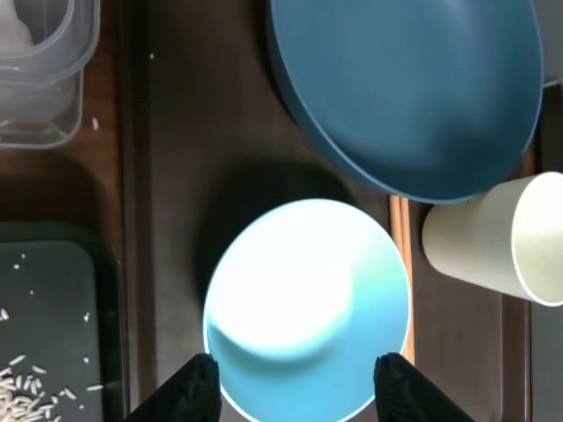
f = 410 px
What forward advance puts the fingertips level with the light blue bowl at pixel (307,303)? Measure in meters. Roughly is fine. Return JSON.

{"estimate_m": 0.14}

